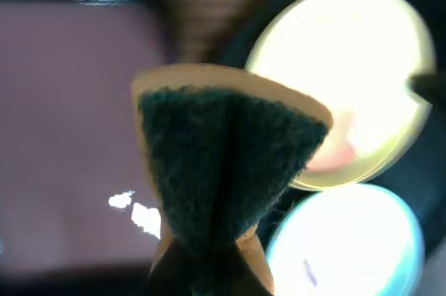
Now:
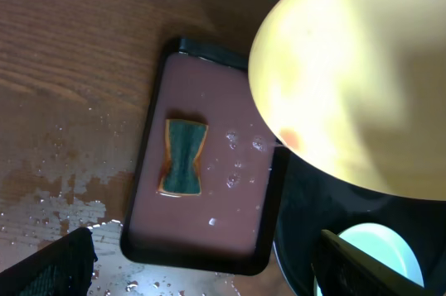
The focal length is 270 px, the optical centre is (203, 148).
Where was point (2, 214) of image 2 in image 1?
out of view
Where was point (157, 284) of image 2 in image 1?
out of view
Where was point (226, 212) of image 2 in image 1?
[119, 227]
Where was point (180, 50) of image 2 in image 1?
out of view
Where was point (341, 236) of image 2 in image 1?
[294, 212]
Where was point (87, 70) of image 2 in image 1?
out of view
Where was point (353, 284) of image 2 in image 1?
on the gripper
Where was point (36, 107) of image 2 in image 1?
out of view
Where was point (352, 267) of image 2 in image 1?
on the gripper
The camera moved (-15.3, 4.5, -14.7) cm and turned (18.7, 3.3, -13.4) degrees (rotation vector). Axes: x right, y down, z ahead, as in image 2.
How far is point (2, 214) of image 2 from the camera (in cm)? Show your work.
Same point in image 1: out of view, so can't triangulate
Depth by eye ≈ 31.3 cm
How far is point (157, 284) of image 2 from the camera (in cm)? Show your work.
Same point in image 1: out of view, so can't triangulate
Depth by eye ≈ 35.0 cm
